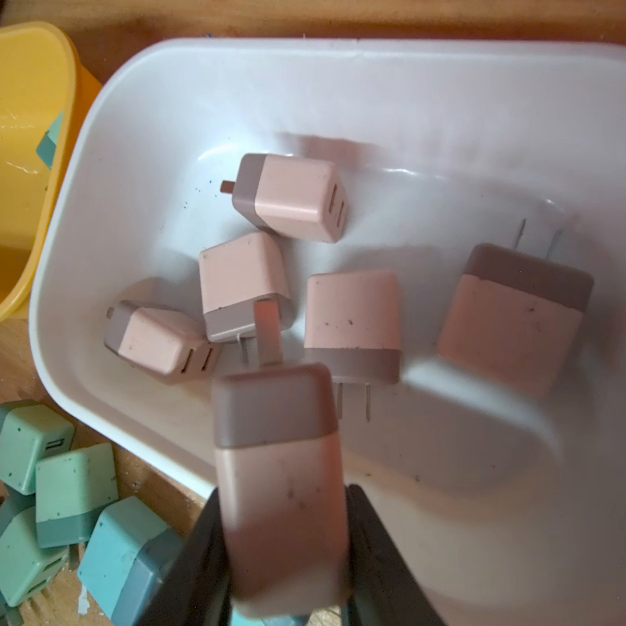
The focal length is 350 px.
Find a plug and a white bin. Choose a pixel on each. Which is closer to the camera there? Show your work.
Plug: pixel (157, 337), depth ≈ 16.8 cm
White bin: pixel (540, 505), depth ≈ 14.2 cm
Compare the depths: 14.2 < 16.8
Answer: white bin
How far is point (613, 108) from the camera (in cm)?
10.4
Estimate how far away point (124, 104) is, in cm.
17.7
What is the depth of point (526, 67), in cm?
10.6
